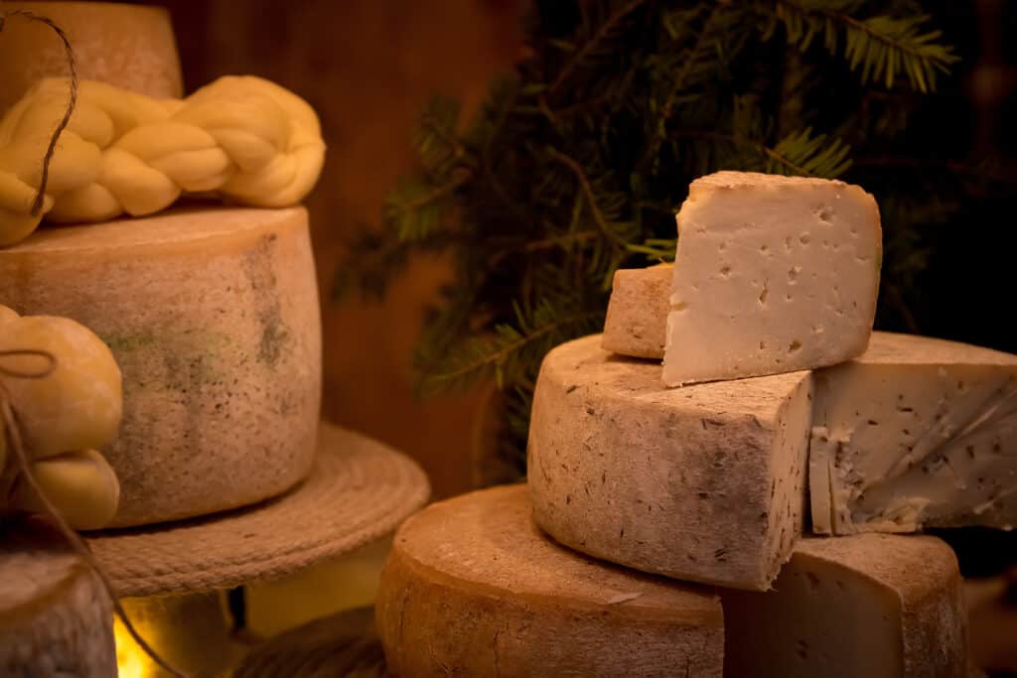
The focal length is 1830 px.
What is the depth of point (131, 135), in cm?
114.3
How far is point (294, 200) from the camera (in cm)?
122.3
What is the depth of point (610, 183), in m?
1.260
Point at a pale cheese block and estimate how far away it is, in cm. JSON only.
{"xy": [668, 466], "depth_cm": 100.9}
